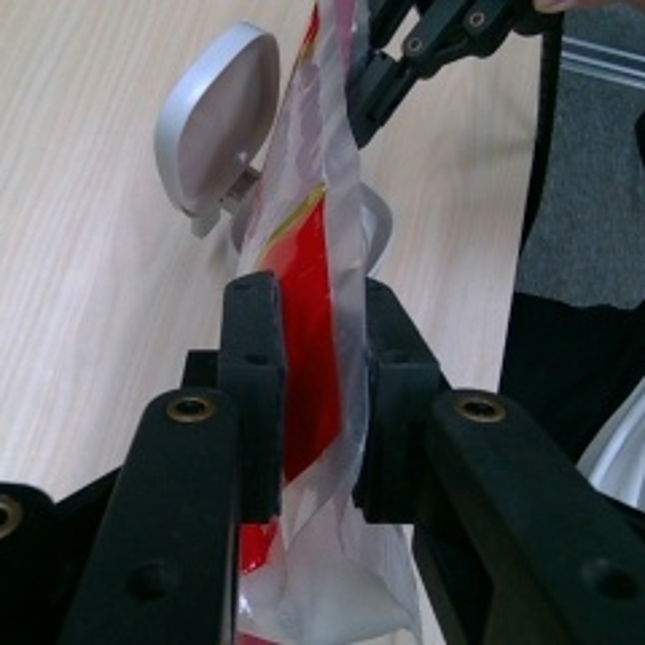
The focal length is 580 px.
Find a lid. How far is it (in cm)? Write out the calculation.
Position in the image: (216, 116)
Opposite edges: (167, 192), (272, 35)
Apparent size = √((272 − 167)² + (192 − 35)²) = 189 px
True size ≈ 7.6 cm
Distance from the camera = focal length × true size / apparent size = 580 × 7.6 / 189 = 23.3 cm
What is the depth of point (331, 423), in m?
0.090
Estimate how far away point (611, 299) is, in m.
1.028
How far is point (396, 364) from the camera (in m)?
0.085
